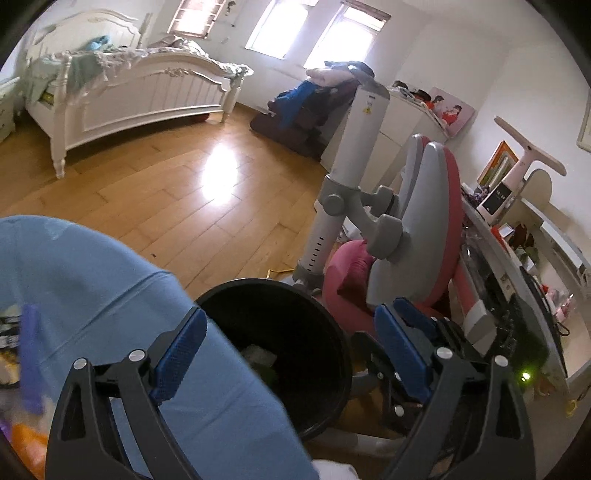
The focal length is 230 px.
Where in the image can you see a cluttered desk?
[517,259]

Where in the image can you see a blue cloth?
(92, 281)

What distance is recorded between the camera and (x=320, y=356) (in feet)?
1.319

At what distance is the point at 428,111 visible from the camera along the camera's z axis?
1353mm

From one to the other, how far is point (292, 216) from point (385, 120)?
4.115 feet

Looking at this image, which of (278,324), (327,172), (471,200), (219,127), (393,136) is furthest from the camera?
(327,172)

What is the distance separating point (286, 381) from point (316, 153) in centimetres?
240.3

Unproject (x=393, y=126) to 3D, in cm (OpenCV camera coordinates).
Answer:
(88.8, -103.5, 160.7)

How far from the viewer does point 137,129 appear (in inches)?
54.91

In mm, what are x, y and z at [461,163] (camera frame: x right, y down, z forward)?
(1537, -749, 1511)

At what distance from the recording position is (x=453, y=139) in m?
1.582

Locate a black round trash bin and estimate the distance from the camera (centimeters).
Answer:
(314,332), 41.2 centimeters

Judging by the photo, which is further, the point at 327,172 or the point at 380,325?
the point at 327,172

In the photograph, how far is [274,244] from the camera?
46.55 inches

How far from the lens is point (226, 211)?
3.912 feet

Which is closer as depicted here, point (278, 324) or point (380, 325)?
point (380, 325)

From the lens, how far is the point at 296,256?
1196 millimetres

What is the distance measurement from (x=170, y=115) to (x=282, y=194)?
114.6 cm

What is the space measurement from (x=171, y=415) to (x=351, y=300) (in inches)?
18.46

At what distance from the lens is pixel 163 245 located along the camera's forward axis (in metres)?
0.861
